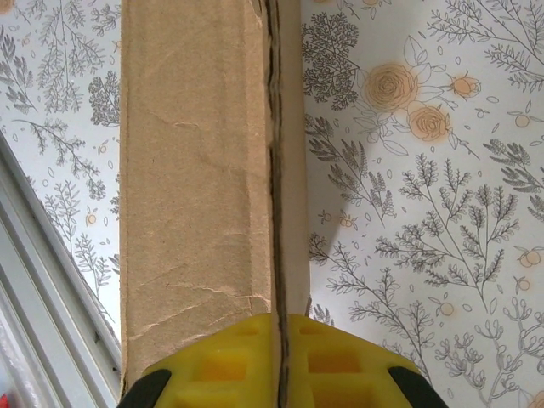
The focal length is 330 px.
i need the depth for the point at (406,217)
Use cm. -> about 24.9 centimeters
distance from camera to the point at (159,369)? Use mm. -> about 64 millimeters
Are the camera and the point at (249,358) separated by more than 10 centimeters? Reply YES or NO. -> NO
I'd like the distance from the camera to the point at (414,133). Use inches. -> about 10.0 inches
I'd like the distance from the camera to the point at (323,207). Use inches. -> about 10.3 inches
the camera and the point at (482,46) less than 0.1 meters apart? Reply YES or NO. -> NO
